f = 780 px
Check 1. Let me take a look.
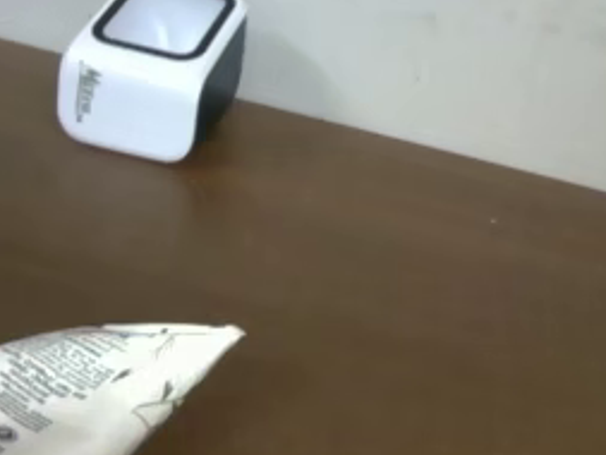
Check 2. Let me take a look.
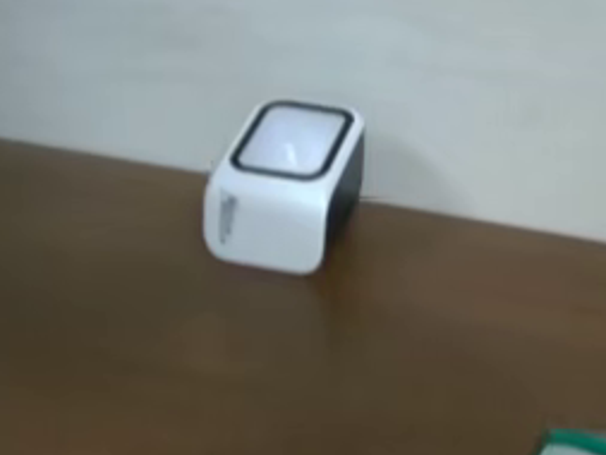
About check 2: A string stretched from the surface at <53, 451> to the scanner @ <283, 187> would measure 22 centimeters.
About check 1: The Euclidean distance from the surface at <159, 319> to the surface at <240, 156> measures 20 centimeters.
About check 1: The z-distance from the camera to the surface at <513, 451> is 34 centimeters.
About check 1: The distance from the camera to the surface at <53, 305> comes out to 40 centimeters.
